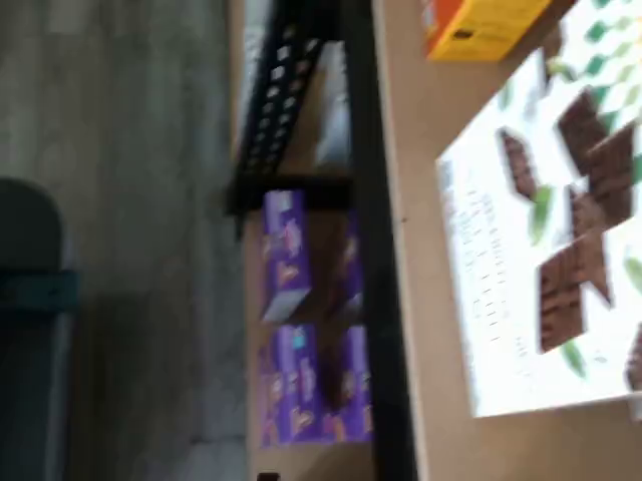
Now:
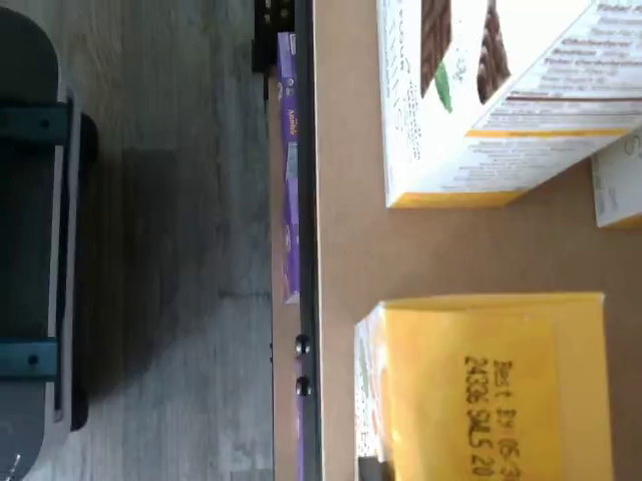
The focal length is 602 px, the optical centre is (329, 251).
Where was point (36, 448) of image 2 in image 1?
out of view
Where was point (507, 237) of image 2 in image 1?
[572, 438]
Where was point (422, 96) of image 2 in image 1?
[542, 352]
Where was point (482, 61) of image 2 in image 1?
[631, 363]
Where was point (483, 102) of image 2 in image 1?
[633, 391]
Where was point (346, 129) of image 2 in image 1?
[435, 348]
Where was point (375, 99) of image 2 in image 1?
[455, 321]
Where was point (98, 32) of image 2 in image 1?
[73, 179]
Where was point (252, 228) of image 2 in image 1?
[224, 368]
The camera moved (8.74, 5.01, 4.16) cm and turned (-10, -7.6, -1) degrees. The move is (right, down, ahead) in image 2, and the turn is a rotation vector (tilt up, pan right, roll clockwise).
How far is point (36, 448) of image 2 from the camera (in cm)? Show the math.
Match in image 1: out of view, so can't triangulate
Estimated depth ≈ 59.0 cm
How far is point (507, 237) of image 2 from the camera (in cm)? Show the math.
Match in image 1: (572, 438)
Lens distortion: small
Corrected for the turn = (572, 438) rotated by (10, 7.6, 1) degrees = (656, 341)
Shift in x = 656 - 507 = 149 px
Pixels from centre = 656 - 329 = 327 px
Depth = (focal length × move right - pixels from centre × move ahead) / shift = (602 × 8.74 - 327 × 4.16) / 149 = (5261.48 - 1360.32) / 149 = 3901.16 / 149 = 26.2 cm
